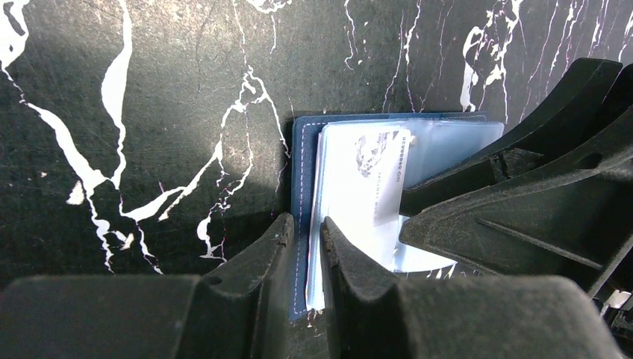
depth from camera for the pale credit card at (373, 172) 16.3 centimeters
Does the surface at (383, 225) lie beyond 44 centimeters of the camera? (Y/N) N
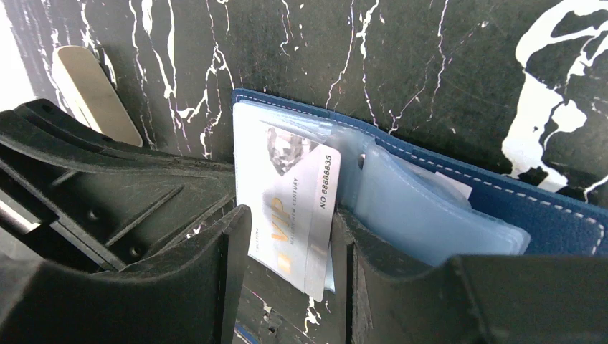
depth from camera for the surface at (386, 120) 12.3 centimeters
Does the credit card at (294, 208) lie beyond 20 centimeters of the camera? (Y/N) N
